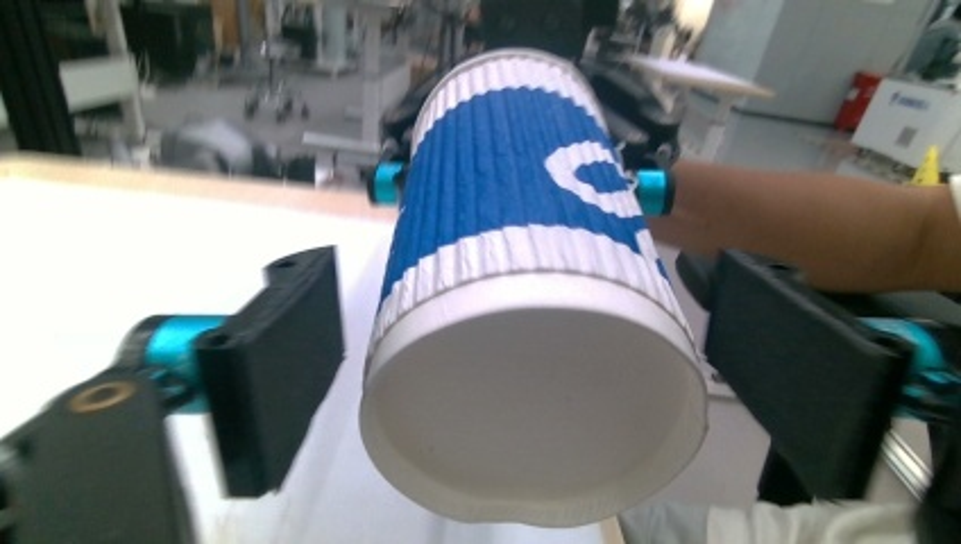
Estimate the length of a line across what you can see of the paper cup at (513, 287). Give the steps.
Real size ≈ 4.9 cm
Opposite edges: (384, 287), (669, 287)
Size in pixels = 669 - 384 = 285 px
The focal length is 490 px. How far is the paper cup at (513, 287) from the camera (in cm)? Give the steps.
Depth = focal length * real size / size in pixels = 490 * 4.9 / 285 = 8.4 cm
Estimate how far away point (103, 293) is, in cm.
32.6
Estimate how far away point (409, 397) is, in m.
0.081
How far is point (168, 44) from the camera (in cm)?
343.7
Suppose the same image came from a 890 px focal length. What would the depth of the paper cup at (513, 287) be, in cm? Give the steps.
Depth = focal length * real size / size in pixels = 890 * 4.9 / 285 = 15.3 cm
